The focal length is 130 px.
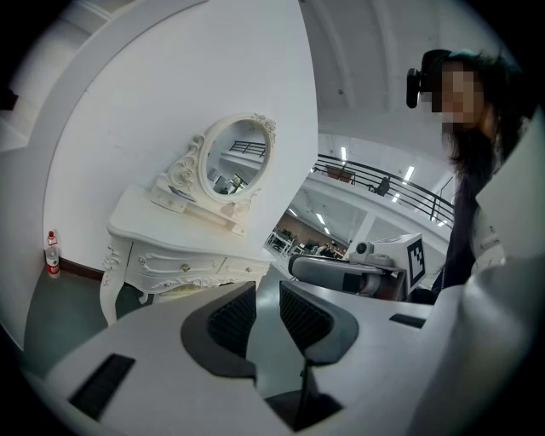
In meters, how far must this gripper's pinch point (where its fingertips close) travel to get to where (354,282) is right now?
0.079

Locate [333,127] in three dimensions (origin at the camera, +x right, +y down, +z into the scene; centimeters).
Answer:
(227.2, -329.6, 386.0)

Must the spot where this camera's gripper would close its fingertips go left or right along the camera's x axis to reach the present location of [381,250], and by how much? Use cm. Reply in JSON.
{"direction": "right", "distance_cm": 14.2}

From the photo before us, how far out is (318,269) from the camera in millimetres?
118

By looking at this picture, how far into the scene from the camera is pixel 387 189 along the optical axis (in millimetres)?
2601

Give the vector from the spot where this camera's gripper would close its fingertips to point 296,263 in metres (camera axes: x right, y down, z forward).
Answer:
(0.018, -0.006, 0.015)

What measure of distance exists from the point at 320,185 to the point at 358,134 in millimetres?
2508

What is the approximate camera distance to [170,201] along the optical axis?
52.2 centimetres

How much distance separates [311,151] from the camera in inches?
54.25

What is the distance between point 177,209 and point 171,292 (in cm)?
39.1

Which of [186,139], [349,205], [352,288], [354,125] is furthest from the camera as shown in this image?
[354,125]

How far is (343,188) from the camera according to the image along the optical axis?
292.4 centimetres

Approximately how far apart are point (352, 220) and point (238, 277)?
3.857m

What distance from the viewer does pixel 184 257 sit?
399 millimetres

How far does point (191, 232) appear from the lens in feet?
1.650

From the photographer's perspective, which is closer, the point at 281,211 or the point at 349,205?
the point at 281,211

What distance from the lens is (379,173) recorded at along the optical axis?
2.834 metres

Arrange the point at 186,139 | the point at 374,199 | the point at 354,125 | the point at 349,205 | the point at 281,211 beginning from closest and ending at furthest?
the point at 186,139 → the point at 281,211 → the point at 374,199 → the point at 349,205 → the point at 354,125

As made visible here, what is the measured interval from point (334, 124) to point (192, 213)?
5.335 meters

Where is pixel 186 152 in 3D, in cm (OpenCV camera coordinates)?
(-46.2, -35.9, 58.6)

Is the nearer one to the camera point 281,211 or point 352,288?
point 352,288

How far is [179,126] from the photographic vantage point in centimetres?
50.6

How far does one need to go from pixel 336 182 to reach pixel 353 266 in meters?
3.534

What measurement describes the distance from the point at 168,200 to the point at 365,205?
3365mm

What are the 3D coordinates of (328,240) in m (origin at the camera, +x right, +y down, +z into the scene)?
(2.833, 1.160, 6.010)

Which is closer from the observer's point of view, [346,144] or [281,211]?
[281,211]

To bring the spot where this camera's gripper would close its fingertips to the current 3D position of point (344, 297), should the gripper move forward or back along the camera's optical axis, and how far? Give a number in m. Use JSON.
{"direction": "back", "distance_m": 0.041}
